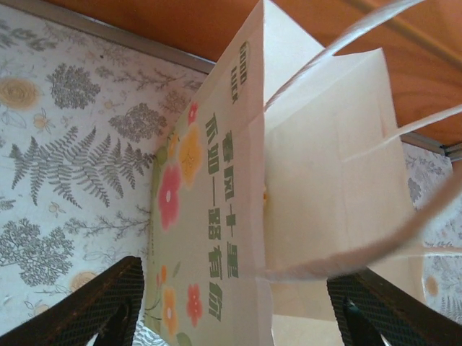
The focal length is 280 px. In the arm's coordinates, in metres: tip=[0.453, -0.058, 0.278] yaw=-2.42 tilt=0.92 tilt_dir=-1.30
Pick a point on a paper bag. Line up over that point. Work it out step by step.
Paper bag: pixel (325, 180)
Going straight down, the gripper lands at: (119, 271)
Offset right in the picture ≈ 0.122 m
Offset up in the picture ≈ 0.069 m
Picture right, in the arm's axes = (cos(yaw), sin(yaw)) = (cos(-2.42), sin(-2.42)) = (-0.751, -0.661)
Picture up, in the arm's axes = (-sin(yaw), cos(yaw)) = (0.661, -0.751)
Move = offset right × picture right + offset up × picture up = 0.122 × (-0.751, -0.661) + 0.069 × (0.661, -0.751) = (-0.046, -0.132) m
New position = tip + move = (0.453, -0.058) + (-0.046, -0.132) = (0.407, -0.190) m
Distance to move = √((-0.046)² + (-0.132)²) = 0.140 m
Lined up already (within 0.02 m)? 0.140 ≥ 0.02, so no
